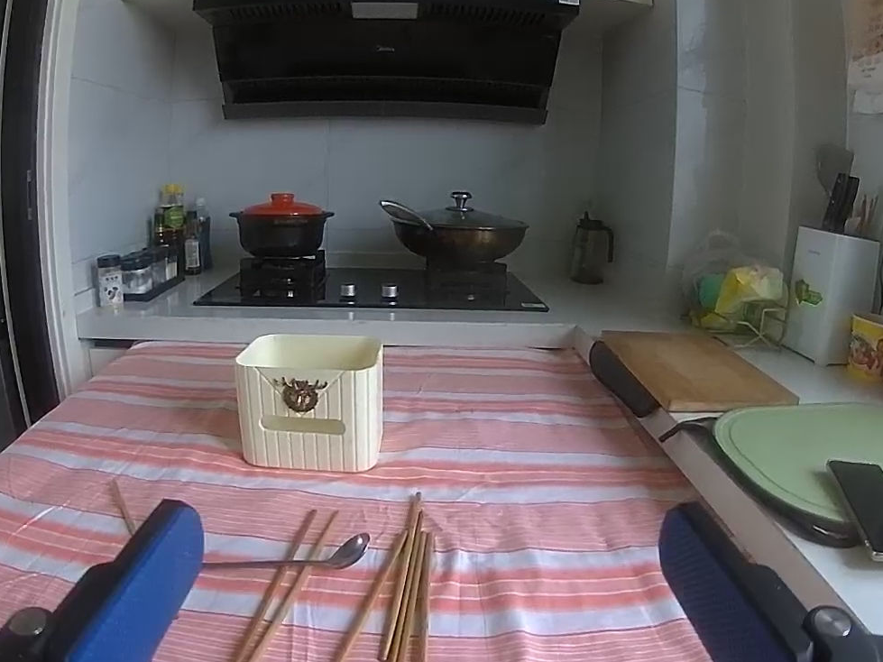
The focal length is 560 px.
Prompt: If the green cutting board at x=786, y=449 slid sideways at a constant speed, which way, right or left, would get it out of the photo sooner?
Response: right

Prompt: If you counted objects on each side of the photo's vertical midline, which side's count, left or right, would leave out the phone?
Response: left

